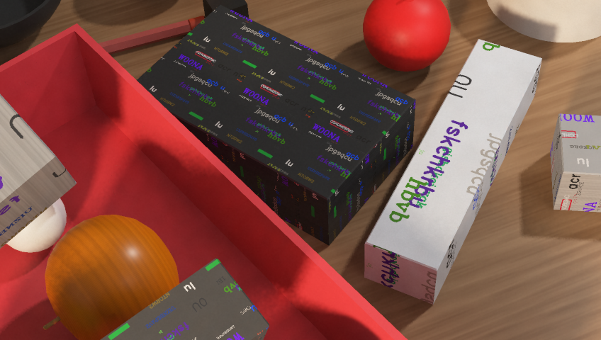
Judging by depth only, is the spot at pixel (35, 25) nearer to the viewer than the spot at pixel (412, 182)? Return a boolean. false
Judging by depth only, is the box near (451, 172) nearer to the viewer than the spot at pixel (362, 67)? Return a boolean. true
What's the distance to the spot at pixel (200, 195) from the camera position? 0.650 meters
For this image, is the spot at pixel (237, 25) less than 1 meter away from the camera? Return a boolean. true
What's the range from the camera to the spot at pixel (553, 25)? 0.741 meters
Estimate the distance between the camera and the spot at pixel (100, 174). 0.689 meters
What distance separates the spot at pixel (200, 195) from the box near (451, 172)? 0.158 meters
